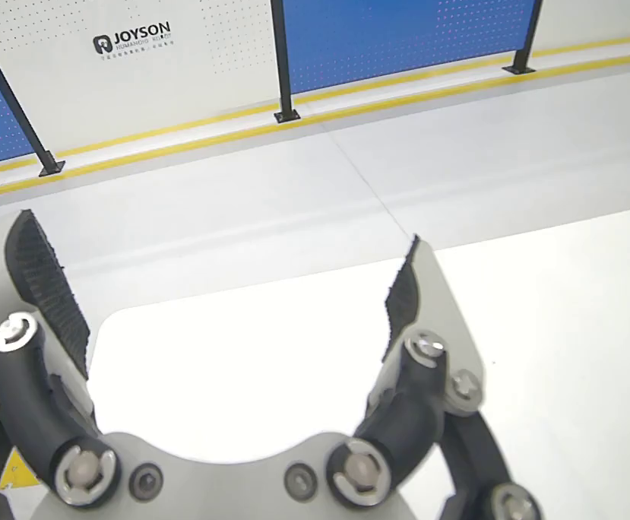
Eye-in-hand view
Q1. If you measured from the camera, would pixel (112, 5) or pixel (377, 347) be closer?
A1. pixel (377, 347)

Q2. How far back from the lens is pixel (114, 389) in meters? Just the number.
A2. 0.38

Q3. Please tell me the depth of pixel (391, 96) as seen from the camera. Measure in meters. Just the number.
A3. 2.15

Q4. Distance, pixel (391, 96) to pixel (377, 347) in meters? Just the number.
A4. 2.05

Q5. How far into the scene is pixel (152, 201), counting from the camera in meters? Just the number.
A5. 1.59

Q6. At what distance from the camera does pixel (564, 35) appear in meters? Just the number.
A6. 2.37

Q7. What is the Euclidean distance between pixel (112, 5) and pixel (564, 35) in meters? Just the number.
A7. 2.64

